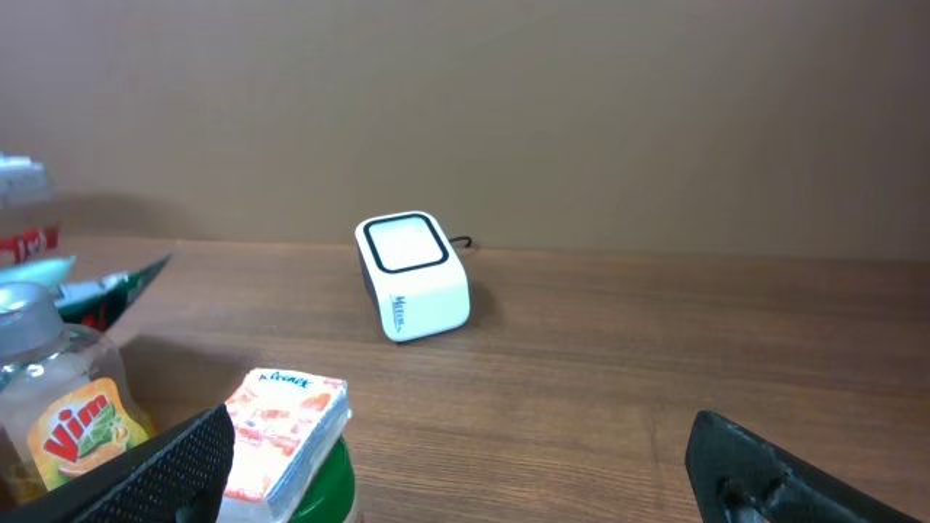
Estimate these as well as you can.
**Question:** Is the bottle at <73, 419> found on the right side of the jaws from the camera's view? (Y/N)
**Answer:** N

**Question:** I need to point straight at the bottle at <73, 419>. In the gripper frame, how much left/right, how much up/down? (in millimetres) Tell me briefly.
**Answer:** Shift 194 mm left and 98 mm down.

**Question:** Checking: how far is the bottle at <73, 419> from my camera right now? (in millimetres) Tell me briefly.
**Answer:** 233 mm, roughly.

